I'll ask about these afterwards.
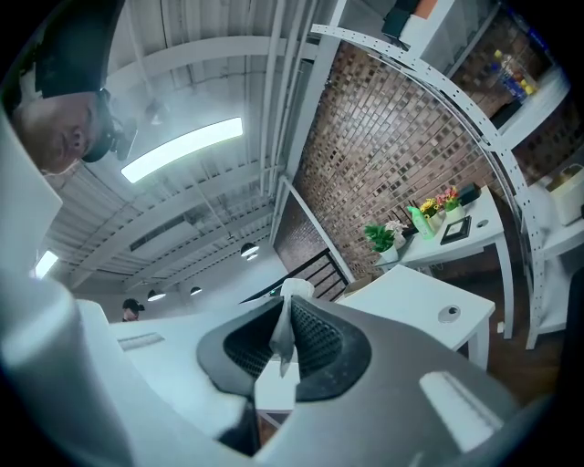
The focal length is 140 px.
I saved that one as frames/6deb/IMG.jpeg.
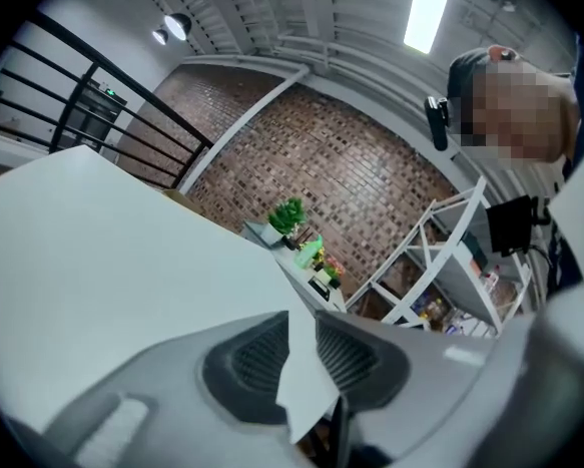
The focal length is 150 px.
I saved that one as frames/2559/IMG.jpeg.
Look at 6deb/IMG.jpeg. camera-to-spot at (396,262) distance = 0.7 m.
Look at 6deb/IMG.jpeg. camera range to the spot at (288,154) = 2.1 m.
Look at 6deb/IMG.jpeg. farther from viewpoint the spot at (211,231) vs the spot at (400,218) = The spot at (211,231).
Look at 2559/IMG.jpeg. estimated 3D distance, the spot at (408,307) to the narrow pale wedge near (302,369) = 0.6 m.
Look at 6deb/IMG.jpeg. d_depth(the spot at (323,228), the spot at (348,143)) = 1.1 m.
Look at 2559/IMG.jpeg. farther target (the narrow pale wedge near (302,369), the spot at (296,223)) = The spot at (296,223).
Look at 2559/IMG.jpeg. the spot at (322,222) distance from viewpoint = 1.3 m.
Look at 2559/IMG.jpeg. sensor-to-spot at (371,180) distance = 1.2 m.
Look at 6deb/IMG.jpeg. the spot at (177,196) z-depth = 1.8 m.
